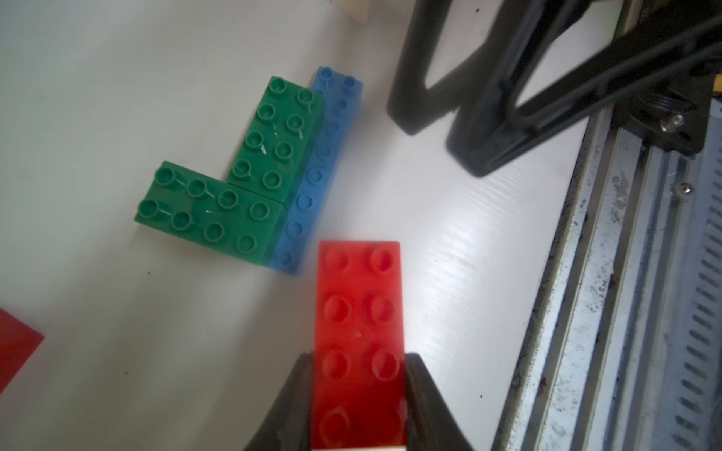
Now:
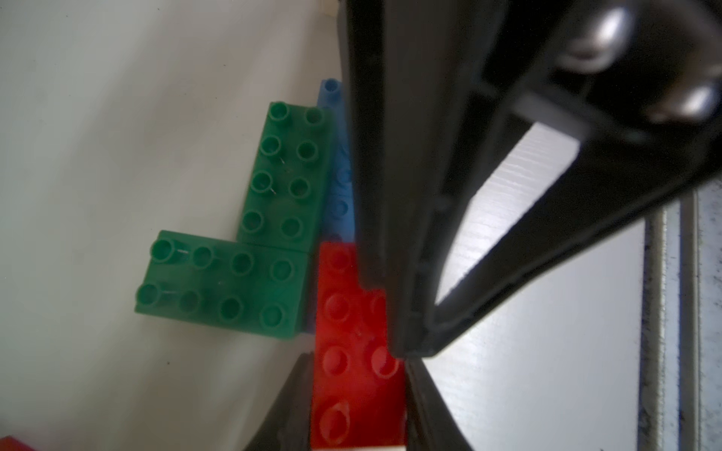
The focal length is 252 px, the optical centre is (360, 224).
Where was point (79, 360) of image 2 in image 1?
[78, 249]
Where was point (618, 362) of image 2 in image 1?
[509, 335]
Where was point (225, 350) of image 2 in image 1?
[205, 266]
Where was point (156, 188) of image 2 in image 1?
[167, 121]
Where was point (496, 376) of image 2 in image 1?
[417, 327]
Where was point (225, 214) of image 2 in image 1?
[224, 157]
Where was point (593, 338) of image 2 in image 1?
[495, 315]
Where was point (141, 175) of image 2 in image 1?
[154, 107]
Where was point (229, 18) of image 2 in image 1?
out of view
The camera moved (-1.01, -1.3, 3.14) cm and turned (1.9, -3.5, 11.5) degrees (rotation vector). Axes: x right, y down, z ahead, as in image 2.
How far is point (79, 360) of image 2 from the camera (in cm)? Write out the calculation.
In image 1: (78, 249)
Lens distortion: small, but non-square pixels can throw off triangulation
Depth ≈ 12.7 cm
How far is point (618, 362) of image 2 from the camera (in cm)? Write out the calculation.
In image 1: (509, 335)
Lens distortion: small, but non-square pixels can throw off triangulation
Depth ≈ 12.8 cm
